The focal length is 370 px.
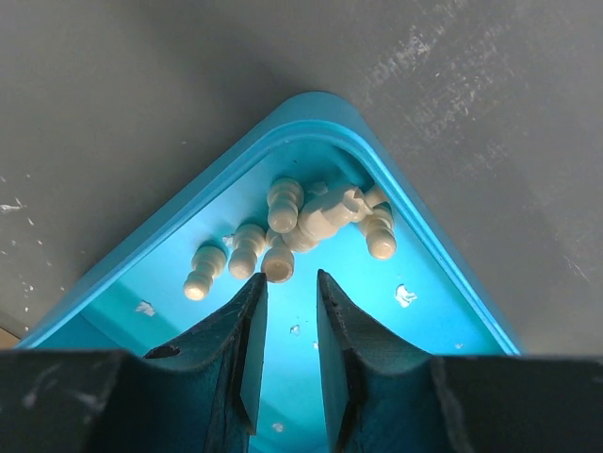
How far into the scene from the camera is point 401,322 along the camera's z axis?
7.63 inches

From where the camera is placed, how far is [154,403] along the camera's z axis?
3.9cm

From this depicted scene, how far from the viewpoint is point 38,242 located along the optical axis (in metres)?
0.186

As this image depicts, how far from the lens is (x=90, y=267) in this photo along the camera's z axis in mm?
192

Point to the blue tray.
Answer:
(188,226)

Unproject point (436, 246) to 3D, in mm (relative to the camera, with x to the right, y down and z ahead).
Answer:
(40, 5, 109)

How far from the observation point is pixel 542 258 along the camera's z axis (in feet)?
0.568

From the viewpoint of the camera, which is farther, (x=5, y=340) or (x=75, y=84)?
(x=5, y=340)

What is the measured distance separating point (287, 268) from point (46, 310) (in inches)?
6.13

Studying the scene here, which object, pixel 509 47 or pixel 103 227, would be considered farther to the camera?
pixel 103 227

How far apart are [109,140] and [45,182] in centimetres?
4.1

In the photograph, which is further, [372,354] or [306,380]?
[306,380]

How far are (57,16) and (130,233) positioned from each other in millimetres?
93

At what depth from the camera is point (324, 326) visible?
10.6 cm

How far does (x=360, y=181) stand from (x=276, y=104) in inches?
1.86

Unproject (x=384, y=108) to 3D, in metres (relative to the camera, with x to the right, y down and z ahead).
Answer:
(0.033, -0.048, 0.146)

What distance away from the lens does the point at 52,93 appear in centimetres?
15.2

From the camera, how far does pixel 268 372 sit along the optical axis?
0.217 metres
